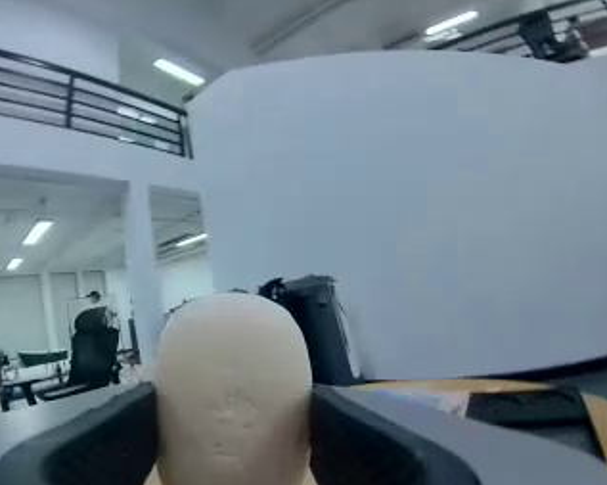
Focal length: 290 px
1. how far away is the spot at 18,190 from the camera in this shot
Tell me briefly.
Roughly 2.03 metres from the viewpoint.
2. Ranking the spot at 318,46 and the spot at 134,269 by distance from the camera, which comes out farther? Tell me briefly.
Farther: the spot at 318,46
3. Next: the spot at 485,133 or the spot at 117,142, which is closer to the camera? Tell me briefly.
The spot at 485,133 is nearer.
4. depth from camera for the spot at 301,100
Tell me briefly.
That's 2.58 metres.
